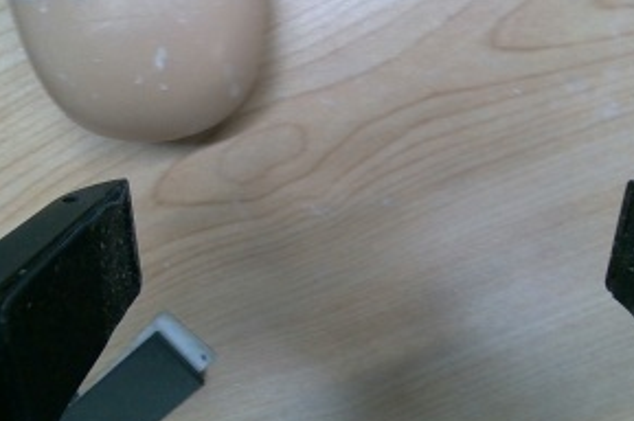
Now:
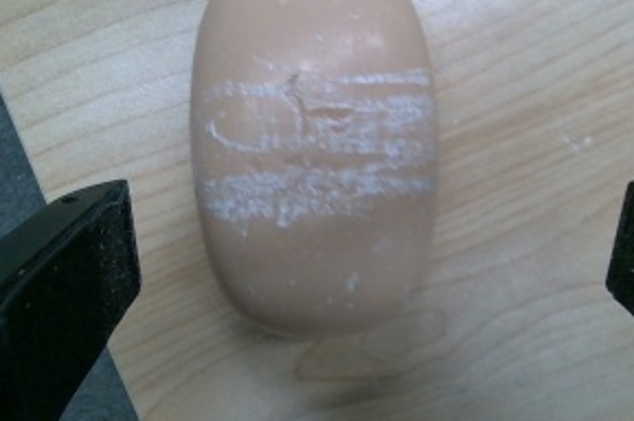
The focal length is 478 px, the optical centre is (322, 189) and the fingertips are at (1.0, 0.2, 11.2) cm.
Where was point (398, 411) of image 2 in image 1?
[263, 234]
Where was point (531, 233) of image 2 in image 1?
[391, 36]
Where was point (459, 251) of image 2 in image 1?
[313, 59]
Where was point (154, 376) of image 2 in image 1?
[13, 207]
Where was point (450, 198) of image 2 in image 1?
[298, 3]
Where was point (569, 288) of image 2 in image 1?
[436, 95]
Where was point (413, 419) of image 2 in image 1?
[280, 243]
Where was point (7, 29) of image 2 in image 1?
out of view
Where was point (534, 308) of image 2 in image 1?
[401, 118]
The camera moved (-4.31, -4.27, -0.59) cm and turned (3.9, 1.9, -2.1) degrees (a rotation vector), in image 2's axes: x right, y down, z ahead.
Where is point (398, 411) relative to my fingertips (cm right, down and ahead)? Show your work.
Match in image 1: (263, 234)
Lens distortion: small
Without the rotation = (263, 234) rotated by (-3.9, -1.9, 2.1) degrees = (244, 265)
Parallax in x = 244 - 398 = -154 px
Pixels from centre = 244 - 322 = -78 px
Depth = (focal length · move right - pixels from centre · move ahead) / parallax = (478 · (-4.31) - (-78) · (-0.59)) / (-154) = (-2060.18 - 46.02) / (-154) = -2106.2 / (-154) = 13.7 cm
Right of the camera = (x - centre x) · depth / focal length = (398 - 322) · 13.7 / 478 = 2.2 cm
Down from the camera = (y - centre y) · depth / focal length = (411 - 189) · 13.7 / 478 = 6.4 cm
From the fingertips = (right, down, depth) - fingertips = (2.2, 6.4, 13.7) - (1.0, 0.2, 11.2) = (1.2, 6.2, 2.5) cm
Between the fingers? no
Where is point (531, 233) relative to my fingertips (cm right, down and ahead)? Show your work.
Match in image 1: (391, 36)
Lens distortion: small
Without the rotation = (391, 36) rotated by (-3.9, -1.9, 2.1) degrees = (379, 74)
Parallax in y = 74 - 233 = -159 px
Pixels from centre = 74 - 189 = -115 px
Depth = (focal length · move down - pixels from centre · move ahead) / parallax = (478 · (-4.27) - (-115) · (-0.59)) / (-159) = (-2041.06 - 67.85) / (-159) = -2108.91 / (-159) = 13.3 cm
Right of the camera = (x - centre x) · depth / focal length = (531 - 322) · 13.3 / 478 = 5.8 cm
Down from the camera = (y - centre y) · depth / focal length = (233 - 189) · 13.3 / 478 = 1.2 cm
From the fingertips = (right, down, depth) - fingertips = (5.8, 1.2, 13.3) - (1.0, 0.2, 11.2) = (4.8, 1.0, 2.1) cm
Between the fingers? no
